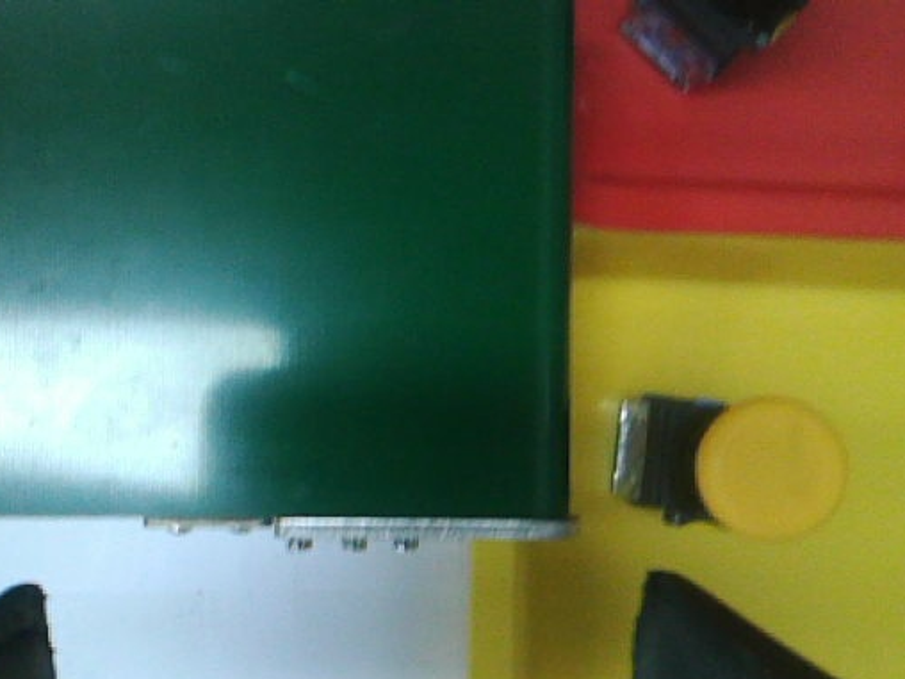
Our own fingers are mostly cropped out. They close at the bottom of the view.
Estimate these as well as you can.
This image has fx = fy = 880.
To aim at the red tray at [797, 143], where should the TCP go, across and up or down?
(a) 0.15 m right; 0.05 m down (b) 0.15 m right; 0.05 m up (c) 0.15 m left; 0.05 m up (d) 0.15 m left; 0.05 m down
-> (b) 0.15 m right; 0.05 m up
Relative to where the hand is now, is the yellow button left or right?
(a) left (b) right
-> (b) right
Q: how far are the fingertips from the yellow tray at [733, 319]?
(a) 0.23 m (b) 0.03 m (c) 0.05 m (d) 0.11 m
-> (a) 0.23 m
